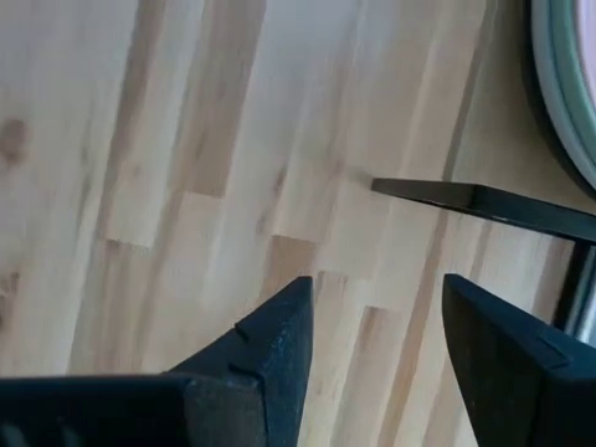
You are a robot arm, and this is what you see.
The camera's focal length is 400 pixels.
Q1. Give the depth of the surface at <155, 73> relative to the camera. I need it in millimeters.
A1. The surface at <155, 73> sits about 313 mm away.

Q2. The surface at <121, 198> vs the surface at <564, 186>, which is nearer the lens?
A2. Going with the surface at <564, 186>.

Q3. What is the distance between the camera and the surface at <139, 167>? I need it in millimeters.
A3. It's roughly 321 mm from the lens.

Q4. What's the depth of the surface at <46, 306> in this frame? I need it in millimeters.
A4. I'd say 330 mm.

